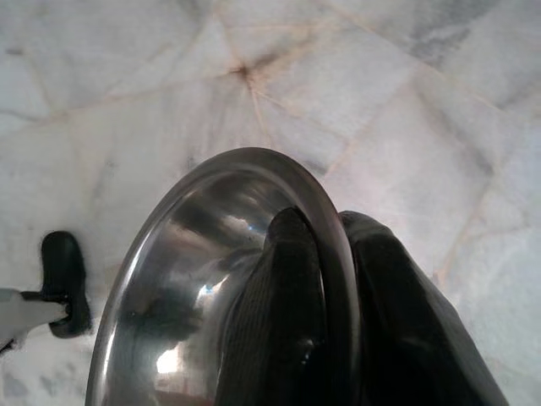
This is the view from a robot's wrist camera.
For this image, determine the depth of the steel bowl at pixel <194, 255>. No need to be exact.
~16 cm
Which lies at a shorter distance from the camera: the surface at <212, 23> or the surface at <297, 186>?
the surface at <297, 186>
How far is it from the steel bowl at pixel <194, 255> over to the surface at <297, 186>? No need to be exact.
~9 cm
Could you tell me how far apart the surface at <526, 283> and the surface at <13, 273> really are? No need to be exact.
~102 cm
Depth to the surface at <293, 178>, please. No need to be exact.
~10 cm
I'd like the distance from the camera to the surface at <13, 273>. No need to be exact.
~66 cm
